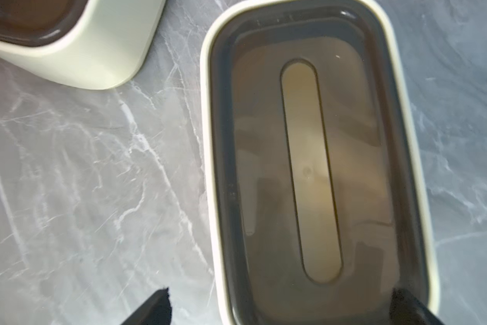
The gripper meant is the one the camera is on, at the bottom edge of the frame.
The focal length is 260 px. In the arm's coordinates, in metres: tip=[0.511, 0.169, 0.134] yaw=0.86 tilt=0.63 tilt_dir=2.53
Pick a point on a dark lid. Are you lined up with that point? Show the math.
Dark lid: at (321, 234)
Going straight down, the gripper lands at: (289, 271)
Gap right in the image ≈ 0.018 m
Gap up in the image ≈ 0.018 m
Image right, in the arm's axes = (cos(yaw), sin(yaw)) = (cos(0.86), sin(0.86)) = (0.652, 0.758)
Image up, in the arm's axes = (-sin(yaw), cos(yaw)) = (-0.758, 0.652)
Move = gap right × image right + gap up × image up = 0.018 × (0.652, 0.758) + 0.018 × (-0.758, 0.652) = (-0.002, 0.025) m
Target = tip + move = (0.511, 0.169) + (-0.002, 0.025) = (0.509, 0.194) m
Length of the move = √((-0.002)² + 0.025²) = 0.025 m
Lined up (within 0.02 m)? 0.025 ≥ 0.02, so no
